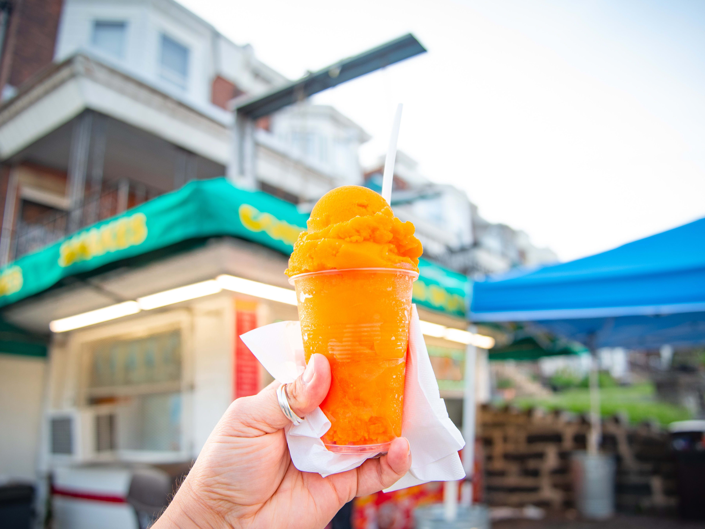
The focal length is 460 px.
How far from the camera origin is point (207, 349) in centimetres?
450

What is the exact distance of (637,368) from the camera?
19812mm

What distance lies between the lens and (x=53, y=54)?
8844 mm

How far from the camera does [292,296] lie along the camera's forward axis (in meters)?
4.10

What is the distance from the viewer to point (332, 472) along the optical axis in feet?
4.08

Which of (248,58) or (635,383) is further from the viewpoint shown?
(635,383)

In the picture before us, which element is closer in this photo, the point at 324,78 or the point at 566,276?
the point at 566,276

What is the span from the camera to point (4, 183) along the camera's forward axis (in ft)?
25.9

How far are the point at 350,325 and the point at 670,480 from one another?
8631 mm

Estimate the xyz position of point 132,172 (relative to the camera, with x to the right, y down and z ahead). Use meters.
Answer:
(-4.28, -1.80, 8.91)

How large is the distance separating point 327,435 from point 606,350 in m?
8.80

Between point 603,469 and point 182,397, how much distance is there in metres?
6.20

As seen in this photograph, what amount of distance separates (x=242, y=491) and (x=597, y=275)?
11.3ft

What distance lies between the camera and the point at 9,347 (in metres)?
5.73

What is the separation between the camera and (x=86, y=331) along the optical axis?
592 centimetres

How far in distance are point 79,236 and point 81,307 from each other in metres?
1.26

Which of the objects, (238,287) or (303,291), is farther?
(238,287)

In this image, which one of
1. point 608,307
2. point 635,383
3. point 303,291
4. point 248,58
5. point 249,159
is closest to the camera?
point 303,291

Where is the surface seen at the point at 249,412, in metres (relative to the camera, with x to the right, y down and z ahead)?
(-0.28, 0.41, 1.27)

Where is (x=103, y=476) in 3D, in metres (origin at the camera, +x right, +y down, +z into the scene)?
(-2.82, 2.40, 5.20)

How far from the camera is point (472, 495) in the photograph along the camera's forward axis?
6.99 metres

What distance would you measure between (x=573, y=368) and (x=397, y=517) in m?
19.1

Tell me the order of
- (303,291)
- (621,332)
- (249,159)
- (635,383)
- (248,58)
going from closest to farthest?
(303,291), (249,159), (621,332), (248,58), (635,383)
